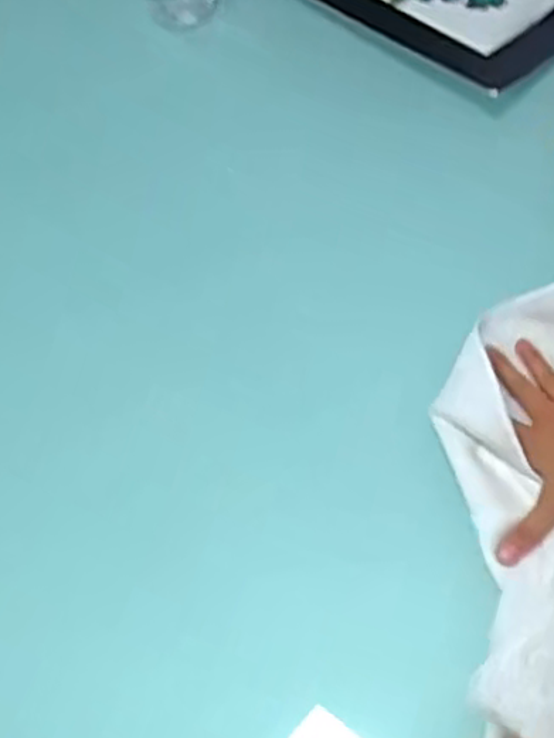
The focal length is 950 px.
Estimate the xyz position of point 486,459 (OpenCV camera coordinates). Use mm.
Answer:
(149, 65, 661)

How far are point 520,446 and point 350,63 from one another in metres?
0.440

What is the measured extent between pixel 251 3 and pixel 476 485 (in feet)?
1.841

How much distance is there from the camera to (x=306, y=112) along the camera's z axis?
95.9cm

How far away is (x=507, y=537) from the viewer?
0.643 metres

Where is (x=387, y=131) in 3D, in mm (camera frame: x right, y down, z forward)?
(108, -229, 924)

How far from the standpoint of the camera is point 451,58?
34.30 inches

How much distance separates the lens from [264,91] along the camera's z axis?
0.970 metres

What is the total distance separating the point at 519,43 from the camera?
34.07 inches

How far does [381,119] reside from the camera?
3.027 ft

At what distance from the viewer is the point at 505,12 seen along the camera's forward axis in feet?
2.931

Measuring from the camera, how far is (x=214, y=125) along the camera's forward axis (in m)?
1.020

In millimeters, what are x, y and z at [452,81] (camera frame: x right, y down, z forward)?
(156, -254, 844)

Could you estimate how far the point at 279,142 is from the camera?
99.3cm
